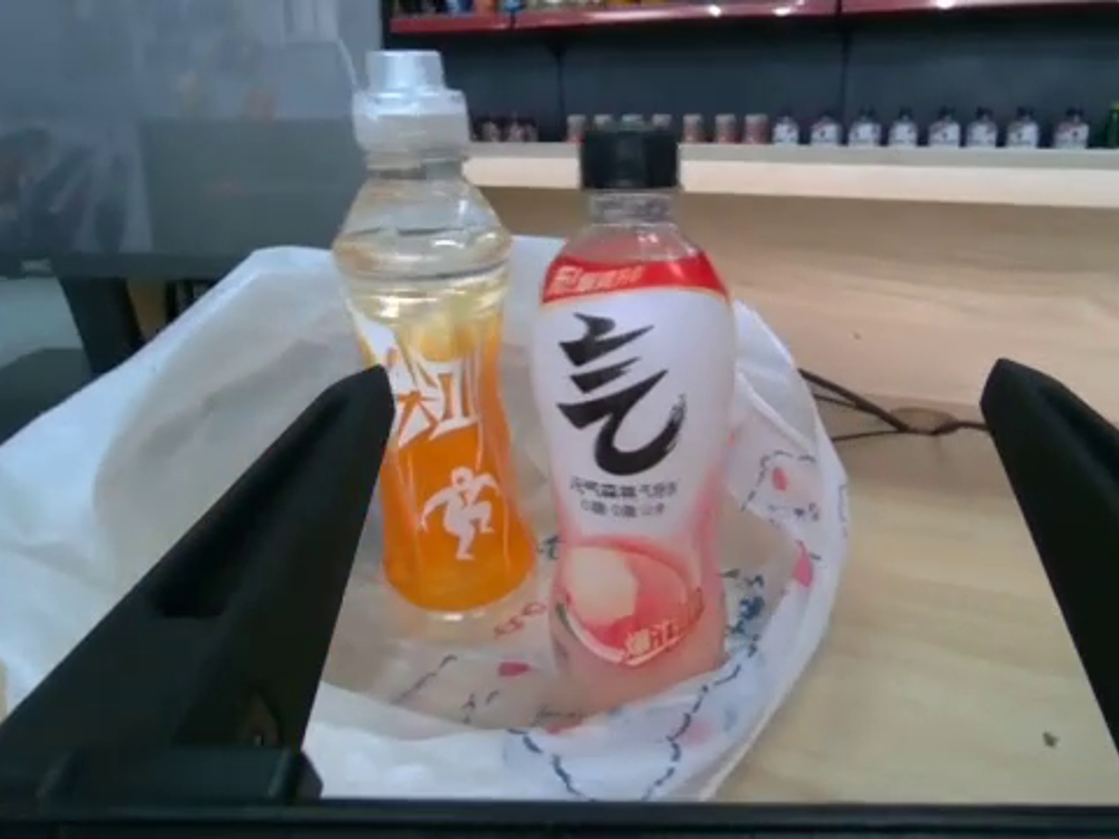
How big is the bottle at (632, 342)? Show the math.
True size ≈ 18.5 cm
Edge pixels: (632, 131), (632, 698)
Size in the image = 698 − 131 = 567 px
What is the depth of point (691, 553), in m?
0.259
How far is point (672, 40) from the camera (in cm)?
193.2
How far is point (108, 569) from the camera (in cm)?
24.7
